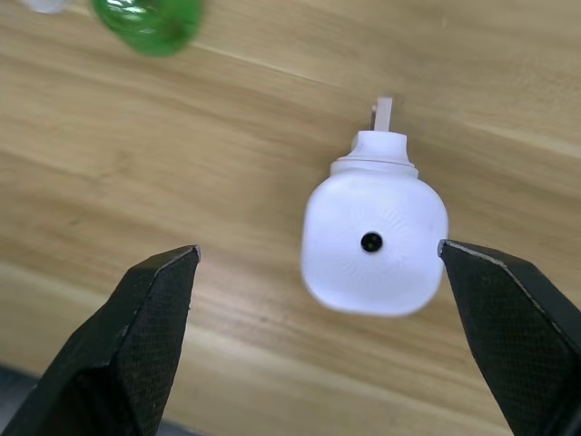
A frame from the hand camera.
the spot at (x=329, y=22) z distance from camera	6.4 in
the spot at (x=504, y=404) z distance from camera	2.8 in
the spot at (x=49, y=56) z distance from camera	6.8 in
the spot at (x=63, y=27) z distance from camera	6.7 in
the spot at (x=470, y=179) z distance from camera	6.4 in
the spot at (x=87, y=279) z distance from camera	7.1 in
